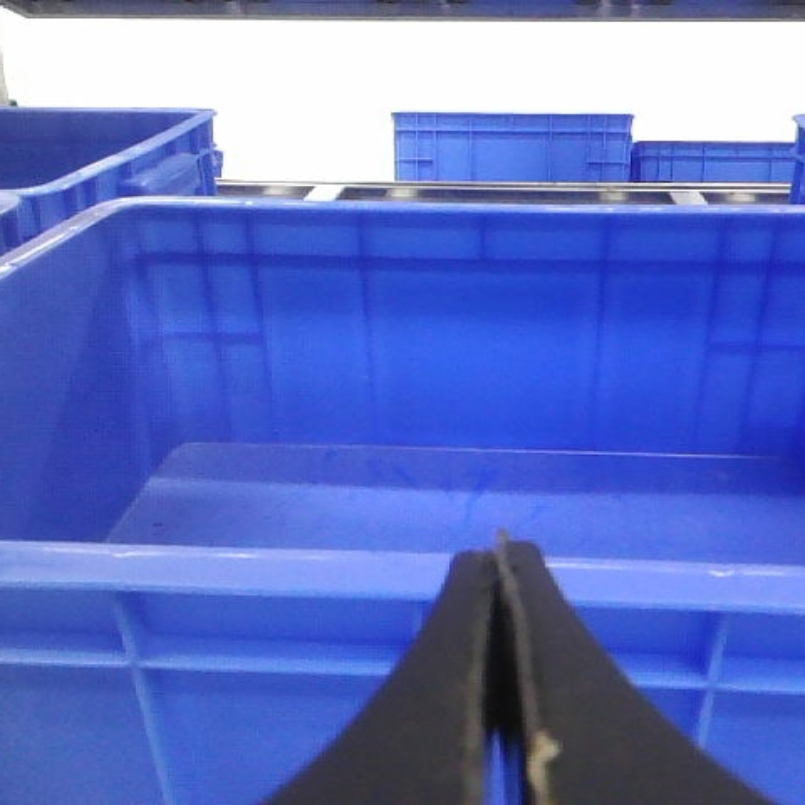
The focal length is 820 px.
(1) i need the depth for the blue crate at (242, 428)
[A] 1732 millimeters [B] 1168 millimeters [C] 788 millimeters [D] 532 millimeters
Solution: D
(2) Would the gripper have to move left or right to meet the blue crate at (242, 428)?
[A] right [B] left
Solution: B
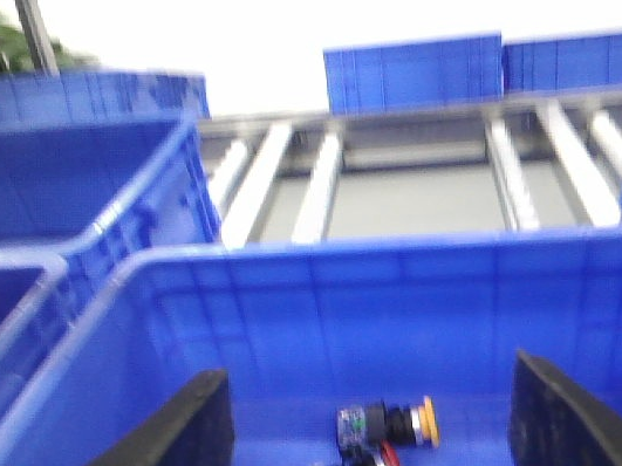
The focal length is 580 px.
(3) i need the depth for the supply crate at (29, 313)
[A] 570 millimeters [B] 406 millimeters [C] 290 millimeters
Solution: B
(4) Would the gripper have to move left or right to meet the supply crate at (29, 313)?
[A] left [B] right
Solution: A
